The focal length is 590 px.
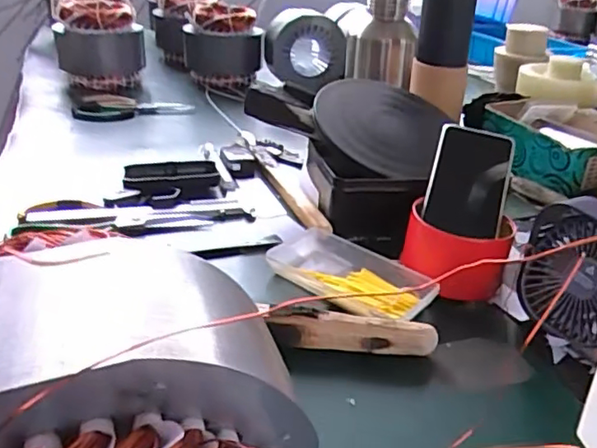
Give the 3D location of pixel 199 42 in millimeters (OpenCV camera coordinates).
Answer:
(-195, -363, 1206)

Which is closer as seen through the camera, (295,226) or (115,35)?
(295,226)

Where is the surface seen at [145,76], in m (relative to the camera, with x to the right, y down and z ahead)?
(-0.309, -0.302, 1.241)

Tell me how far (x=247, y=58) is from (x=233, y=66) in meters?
0.043

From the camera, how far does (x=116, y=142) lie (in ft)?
2.949

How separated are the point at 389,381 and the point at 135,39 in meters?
0.933

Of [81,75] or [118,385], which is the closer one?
[118,385]

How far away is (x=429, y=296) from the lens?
21.24 inches

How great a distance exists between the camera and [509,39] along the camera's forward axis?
1175mm

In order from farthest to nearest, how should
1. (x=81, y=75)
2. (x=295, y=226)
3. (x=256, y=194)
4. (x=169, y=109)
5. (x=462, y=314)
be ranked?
(x=81, y=75) → (x=169, y=109) → (x=256, y=194) → (x=295, y=226) → (x=462, y=314)

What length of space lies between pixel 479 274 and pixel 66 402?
0.468 metres

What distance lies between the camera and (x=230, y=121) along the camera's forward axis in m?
1.018

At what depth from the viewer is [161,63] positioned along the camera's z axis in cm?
128.3

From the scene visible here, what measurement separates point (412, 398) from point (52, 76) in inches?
39.90

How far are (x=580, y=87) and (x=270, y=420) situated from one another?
3.091 feet

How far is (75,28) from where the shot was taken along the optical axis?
1079mm

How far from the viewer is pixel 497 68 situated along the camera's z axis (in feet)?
3.895

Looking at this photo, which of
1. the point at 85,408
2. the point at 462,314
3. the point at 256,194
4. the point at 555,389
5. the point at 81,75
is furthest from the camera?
the point at 81,75

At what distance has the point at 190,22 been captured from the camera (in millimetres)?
1145

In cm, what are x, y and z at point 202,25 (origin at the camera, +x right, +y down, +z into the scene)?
(-18.1, -37.8, 114.5)

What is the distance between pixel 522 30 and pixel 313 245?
31.54 inches

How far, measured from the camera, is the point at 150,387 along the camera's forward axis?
17.9cm

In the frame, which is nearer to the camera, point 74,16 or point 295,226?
point 295,226
